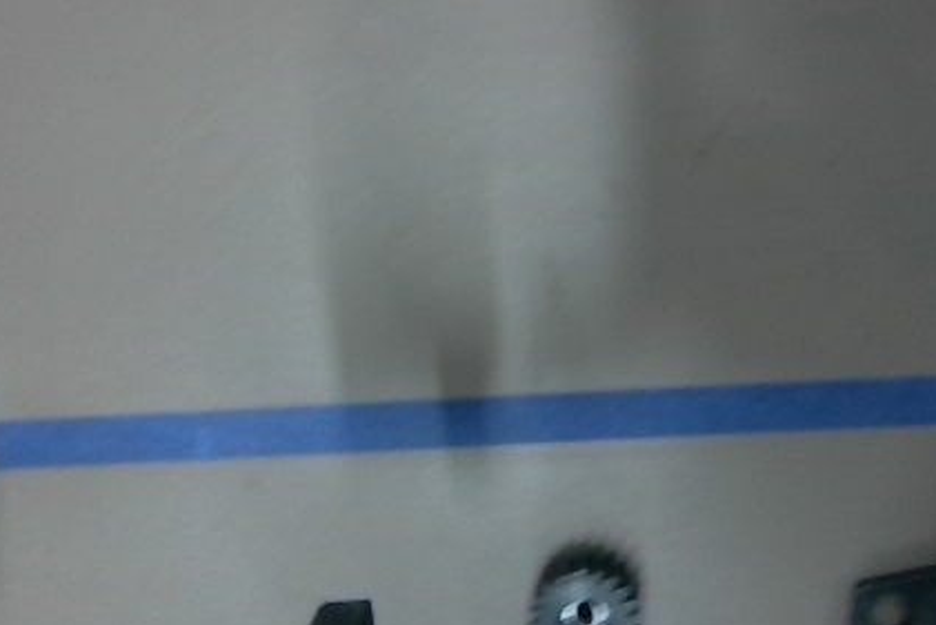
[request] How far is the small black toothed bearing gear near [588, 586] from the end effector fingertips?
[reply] The small black toothed bearing gear near [588, 586] is 5.2 centimeters away.
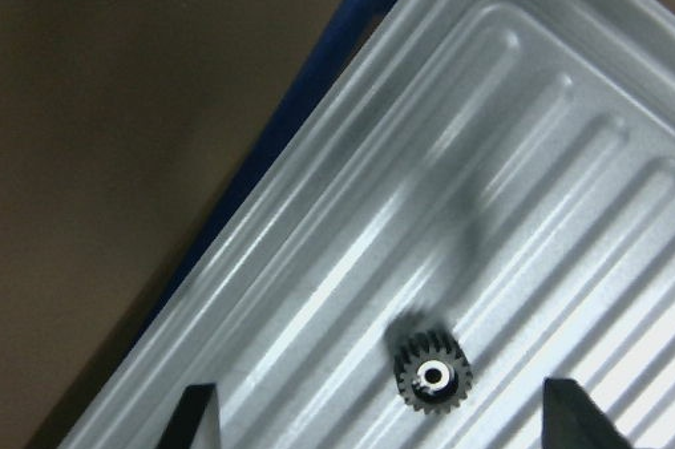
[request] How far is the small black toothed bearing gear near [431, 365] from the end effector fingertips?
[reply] The small black toothed bearing gear near [431, 365] is 2.3 centimeters away.
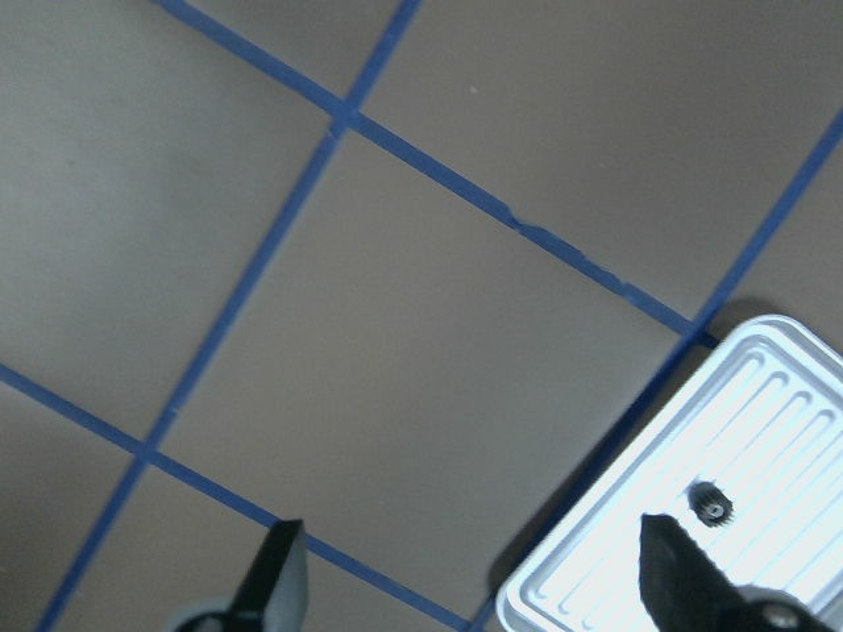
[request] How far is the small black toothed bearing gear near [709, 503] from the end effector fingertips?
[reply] The small black toothed bearing gear near [709, 503] is 26.7 centimeters away.
